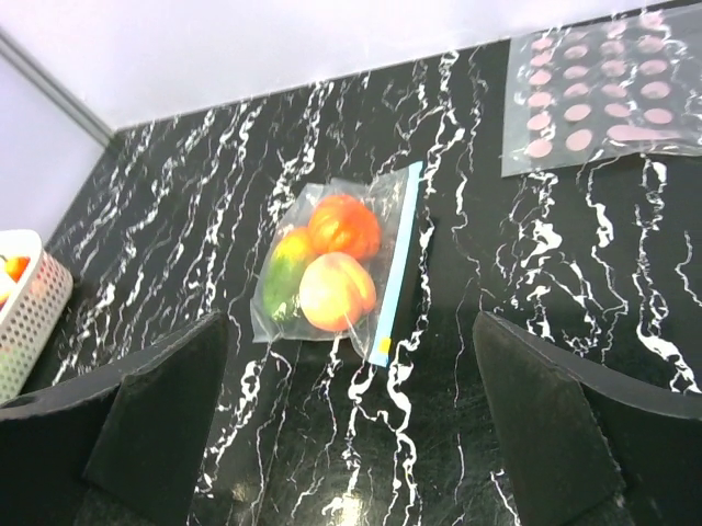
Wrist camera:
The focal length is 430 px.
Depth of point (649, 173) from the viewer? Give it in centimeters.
Somewhere near 43.0 cm.
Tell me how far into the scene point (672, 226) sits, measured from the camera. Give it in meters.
0.394 m, roughly.
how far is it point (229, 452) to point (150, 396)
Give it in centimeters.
About 38.9 cm, straight-line.
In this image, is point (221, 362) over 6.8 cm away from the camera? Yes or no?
Yes.
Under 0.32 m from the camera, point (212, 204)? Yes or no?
No.
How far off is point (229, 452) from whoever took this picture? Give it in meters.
Depth: 0.437 m.
